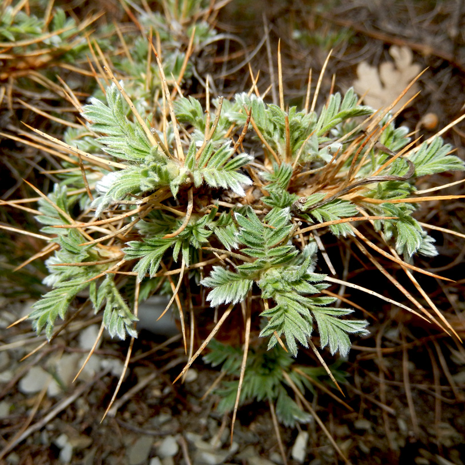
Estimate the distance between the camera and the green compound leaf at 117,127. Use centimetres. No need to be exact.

17

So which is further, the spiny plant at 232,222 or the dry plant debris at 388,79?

dry plant debris

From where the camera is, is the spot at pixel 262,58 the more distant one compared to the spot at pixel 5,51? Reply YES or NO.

YES.

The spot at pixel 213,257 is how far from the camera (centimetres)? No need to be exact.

19

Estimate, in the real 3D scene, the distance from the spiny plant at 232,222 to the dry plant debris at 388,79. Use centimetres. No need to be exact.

16

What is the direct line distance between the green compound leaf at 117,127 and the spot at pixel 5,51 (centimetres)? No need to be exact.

11

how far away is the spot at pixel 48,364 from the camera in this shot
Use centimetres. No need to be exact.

27

